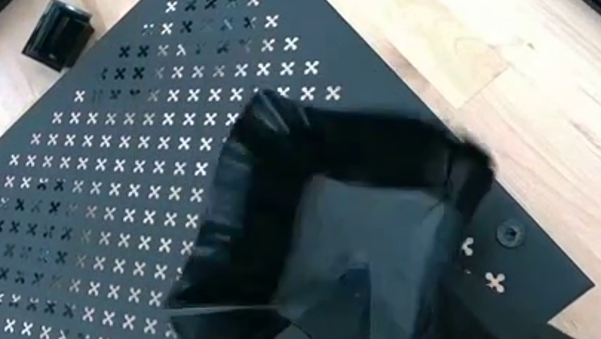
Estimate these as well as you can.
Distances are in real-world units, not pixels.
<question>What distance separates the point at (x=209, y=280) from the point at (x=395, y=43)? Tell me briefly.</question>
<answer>About 10.7 inches.</answer>
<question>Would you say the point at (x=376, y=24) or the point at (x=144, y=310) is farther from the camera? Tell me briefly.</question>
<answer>Looks like the point at (x=376, y=24).</answer>
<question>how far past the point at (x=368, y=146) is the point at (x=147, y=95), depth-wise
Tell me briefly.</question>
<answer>That's about 4.0 inches.</answer>
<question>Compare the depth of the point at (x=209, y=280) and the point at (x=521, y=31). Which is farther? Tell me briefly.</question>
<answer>The point at (x=521, y=31) is the more distant one.</answer>
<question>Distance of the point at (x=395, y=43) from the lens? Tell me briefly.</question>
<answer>Estimated at 14.3 inches.</answer>
